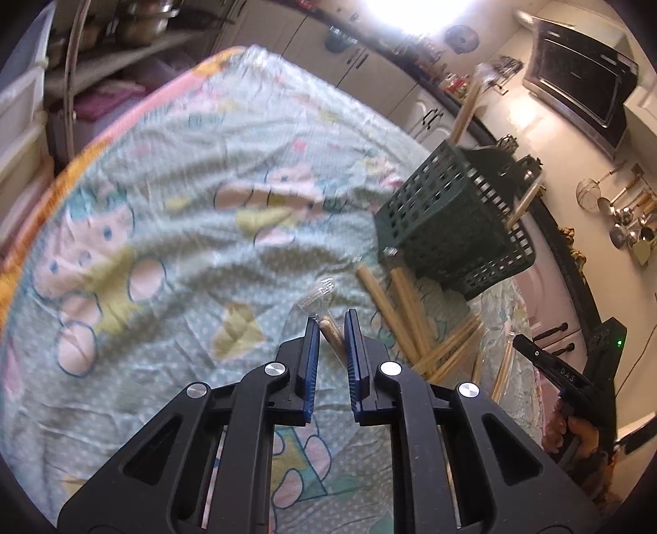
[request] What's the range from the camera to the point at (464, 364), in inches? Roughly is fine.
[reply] 9 inches
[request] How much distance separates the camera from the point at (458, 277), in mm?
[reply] 275 millimeters
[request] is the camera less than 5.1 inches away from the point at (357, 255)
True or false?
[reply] false
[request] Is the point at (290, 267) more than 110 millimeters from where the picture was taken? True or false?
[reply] true
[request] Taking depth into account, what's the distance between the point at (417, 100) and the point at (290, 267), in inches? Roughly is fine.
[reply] 61 inches
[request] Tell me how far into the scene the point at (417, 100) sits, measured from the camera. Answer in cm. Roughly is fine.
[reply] 125 centimeters
